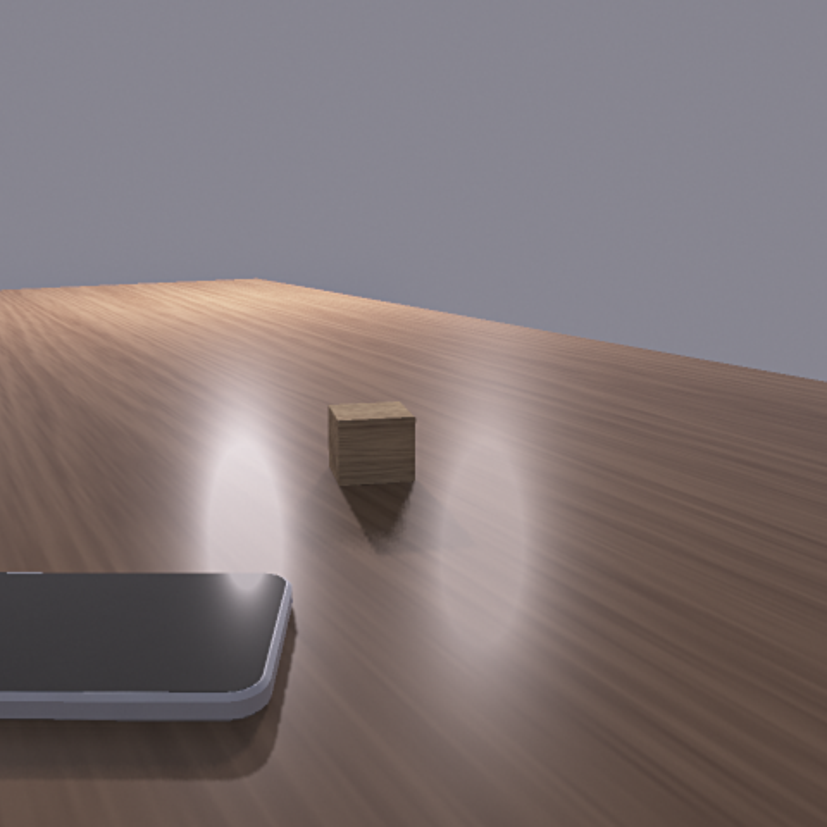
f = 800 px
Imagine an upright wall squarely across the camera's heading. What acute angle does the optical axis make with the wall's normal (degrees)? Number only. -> 14
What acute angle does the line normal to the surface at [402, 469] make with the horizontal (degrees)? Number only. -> 0
